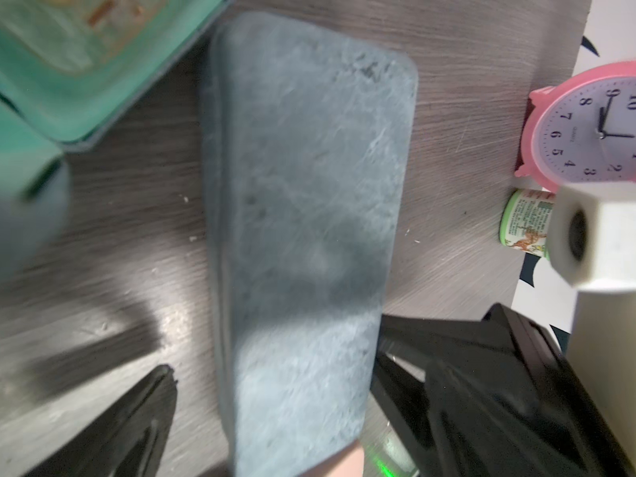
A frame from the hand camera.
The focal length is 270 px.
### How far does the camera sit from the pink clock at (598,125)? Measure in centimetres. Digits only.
22.7

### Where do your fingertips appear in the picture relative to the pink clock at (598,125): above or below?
below

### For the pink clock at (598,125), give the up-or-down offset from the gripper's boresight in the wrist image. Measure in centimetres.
up 6.2

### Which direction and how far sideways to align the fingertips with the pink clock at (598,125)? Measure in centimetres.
right 26.1

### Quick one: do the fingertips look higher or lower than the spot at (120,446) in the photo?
higher

